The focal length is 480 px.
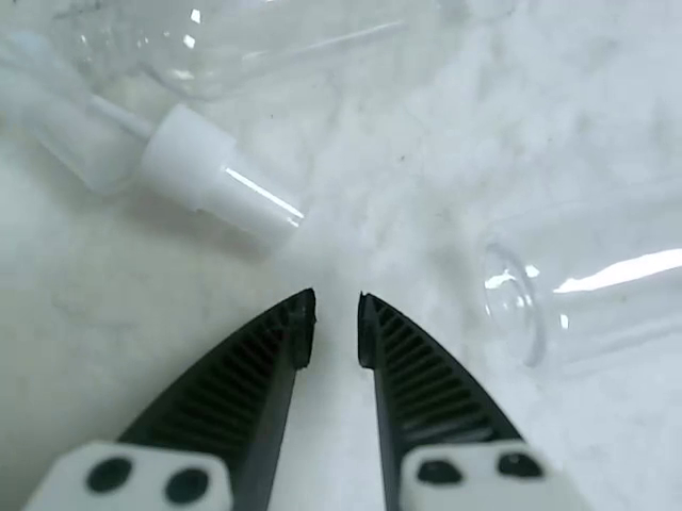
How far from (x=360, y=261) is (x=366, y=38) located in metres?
0.077

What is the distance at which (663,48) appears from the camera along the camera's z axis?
17.5cm

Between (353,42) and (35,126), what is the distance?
0.106 meters

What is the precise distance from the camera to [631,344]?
0.529 feet

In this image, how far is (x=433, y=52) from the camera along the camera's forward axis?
16.8 cm

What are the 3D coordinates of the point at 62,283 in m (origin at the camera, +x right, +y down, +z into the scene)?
(-0.090, 0.009, 0.150)

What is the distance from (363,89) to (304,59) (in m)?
0.023

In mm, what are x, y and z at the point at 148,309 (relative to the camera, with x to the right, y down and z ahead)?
(-64, 17, 151)

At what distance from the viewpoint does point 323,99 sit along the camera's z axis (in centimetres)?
16.3

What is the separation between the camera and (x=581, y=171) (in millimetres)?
167

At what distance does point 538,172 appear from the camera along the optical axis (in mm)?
165

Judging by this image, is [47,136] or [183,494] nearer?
[183,494]

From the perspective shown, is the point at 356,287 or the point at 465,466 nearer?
the point at 465,466

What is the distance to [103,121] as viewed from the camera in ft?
0.498

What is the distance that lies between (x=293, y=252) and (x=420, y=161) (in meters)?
0.053

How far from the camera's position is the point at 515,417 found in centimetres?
15.6

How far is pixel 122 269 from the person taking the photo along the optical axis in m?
0.152

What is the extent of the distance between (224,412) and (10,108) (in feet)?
0.427

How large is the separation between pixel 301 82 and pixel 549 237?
0.325 ft

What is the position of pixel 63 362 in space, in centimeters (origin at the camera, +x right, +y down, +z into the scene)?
(-8.8, 3.3, 14.7)
